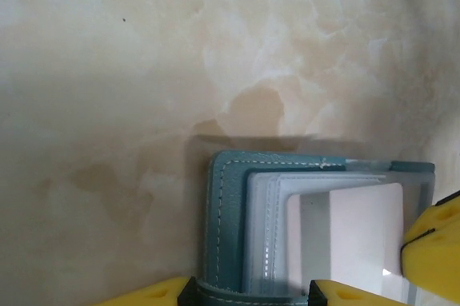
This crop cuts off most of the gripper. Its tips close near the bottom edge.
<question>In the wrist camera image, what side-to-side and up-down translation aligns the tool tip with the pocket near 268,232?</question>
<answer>Right 0.5 centimeters / up 1.2 centimeters.</answer>
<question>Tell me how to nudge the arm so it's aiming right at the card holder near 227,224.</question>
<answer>Left 0.8 centimeters / up 1.7 centimeters.</answer>
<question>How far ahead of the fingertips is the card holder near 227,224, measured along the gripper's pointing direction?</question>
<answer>1.1 centimeters.</answer>
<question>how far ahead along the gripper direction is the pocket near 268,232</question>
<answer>1.4 centimeters.</answer>
